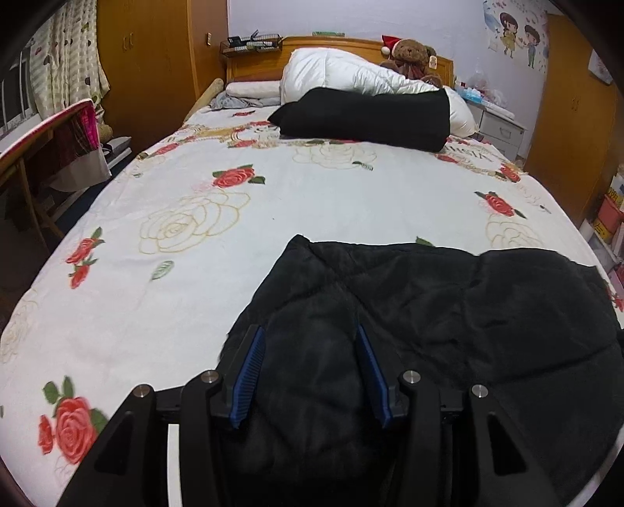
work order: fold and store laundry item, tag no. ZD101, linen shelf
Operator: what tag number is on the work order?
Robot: ZD101
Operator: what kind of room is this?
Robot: a bedroom
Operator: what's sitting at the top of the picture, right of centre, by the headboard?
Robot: it's a brown teddy bear with a red santa hat.
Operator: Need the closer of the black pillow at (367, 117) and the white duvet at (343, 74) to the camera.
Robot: It's the black pillow.
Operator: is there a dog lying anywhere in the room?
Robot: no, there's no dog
